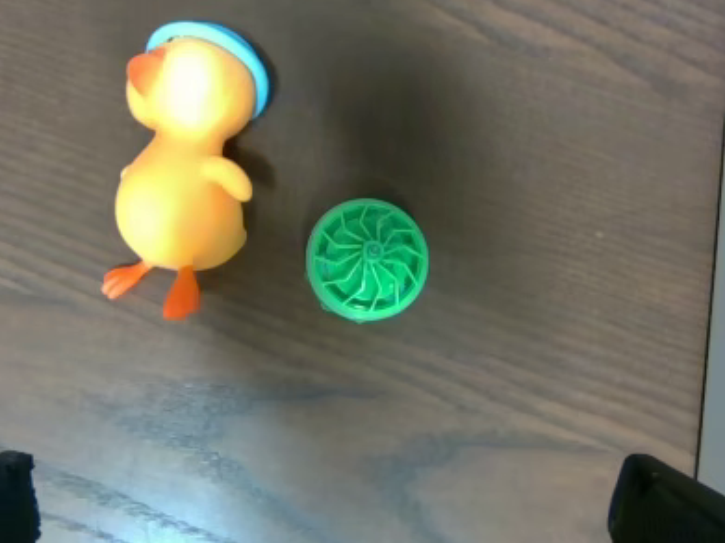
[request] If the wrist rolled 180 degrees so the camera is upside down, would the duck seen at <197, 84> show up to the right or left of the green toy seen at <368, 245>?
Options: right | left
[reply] right
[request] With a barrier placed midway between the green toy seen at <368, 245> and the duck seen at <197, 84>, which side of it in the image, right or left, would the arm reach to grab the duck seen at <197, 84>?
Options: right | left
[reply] left
